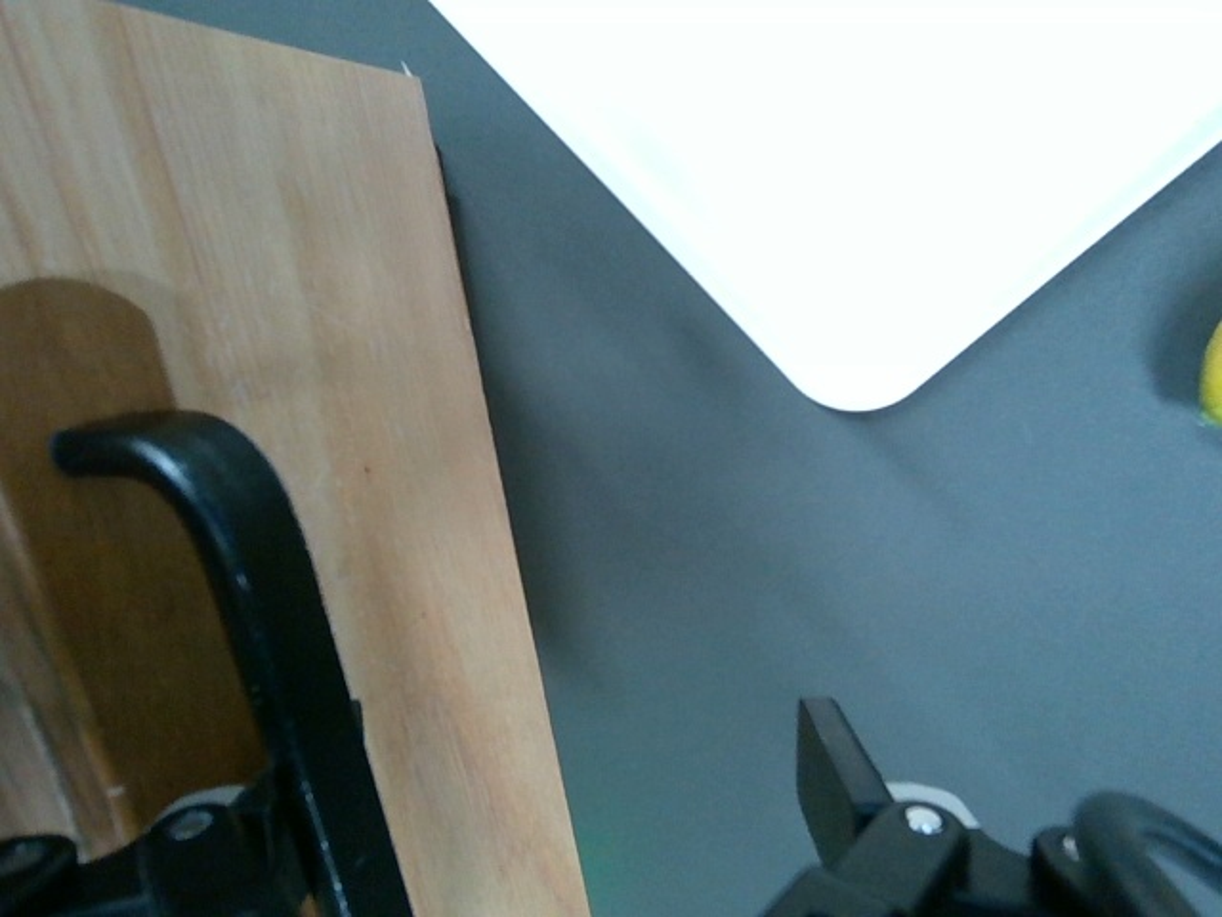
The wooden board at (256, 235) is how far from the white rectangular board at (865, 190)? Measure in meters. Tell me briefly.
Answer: Around 0.230 m, point to point.
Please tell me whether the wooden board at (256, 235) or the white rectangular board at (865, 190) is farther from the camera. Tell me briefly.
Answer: It's the white rectangular board.
